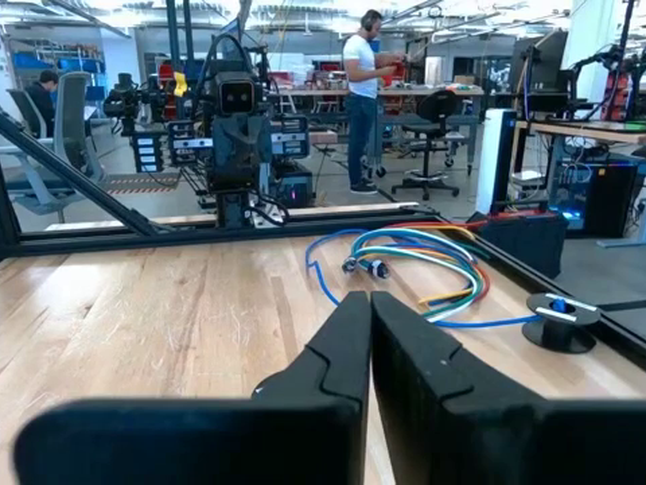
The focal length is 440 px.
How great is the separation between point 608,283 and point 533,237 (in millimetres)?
445

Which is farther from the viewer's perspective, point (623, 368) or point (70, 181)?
point (70, 181)

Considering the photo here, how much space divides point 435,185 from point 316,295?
12.029ft

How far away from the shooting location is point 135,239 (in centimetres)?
74.2

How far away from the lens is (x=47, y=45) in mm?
4154

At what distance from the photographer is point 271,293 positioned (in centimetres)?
57.1

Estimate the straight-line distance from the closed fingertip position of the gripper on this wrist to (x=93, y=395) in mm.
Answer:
375

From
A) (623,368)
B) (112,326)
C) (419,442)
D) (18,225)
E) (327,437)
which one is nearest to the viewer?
(327,437)

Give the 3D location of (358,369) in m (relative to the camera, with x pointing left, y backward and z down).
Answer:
(-0.006, -0.066, 0.020)

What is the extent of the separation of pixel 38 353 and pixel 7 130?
41.5cm

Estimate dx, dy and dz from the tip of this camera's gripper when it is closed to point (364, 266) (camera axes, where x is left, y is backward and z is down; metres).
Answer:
(-0.049, -0.522, 0.017)

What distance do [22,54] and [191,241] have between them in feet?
15.322

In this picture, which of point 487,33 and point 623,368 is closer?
point 623,368

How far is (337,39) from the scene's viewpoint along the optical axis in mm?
4567

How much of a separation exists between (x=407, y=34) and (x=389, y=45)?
219 mm

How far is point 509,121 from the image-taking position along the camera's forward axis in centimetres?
261.8

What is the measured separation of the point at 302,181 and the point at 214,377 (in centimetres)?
261.6

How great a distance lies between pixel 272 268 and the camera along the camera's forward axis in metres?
0.647

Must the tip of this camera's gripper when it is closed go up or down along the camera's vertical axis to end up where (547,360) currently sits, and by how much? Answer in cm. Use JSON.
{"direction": "down", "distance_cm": 9.7}

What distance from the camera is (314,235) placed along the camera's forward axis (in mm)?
794

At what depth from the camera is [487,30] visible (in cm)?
456.1

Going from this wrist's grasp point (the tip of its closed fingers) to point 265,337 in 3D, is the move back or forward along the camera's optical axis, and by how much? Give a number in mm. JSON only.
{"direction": "forward", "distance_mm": 364}

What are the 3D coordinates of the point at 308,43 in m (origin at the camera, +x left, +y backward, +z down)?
(0.151, -4.572, -2.139)

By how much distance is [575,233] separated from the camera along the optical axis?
311.9 centimetres

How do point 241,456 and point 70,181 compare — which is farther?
point 70,181

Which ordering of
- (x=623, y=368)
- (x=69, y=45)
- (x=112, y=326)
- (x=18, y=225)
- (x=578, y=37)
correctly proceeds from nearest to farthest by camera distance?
(x=623, y=368) → (x=112, y=326) → (x=18, y=225) → (x=578, y=37) → (x=69, y=45)

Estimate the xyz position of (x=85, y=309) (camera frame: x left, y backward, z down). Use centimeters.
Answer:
(29.8, -53.9, 8.3)
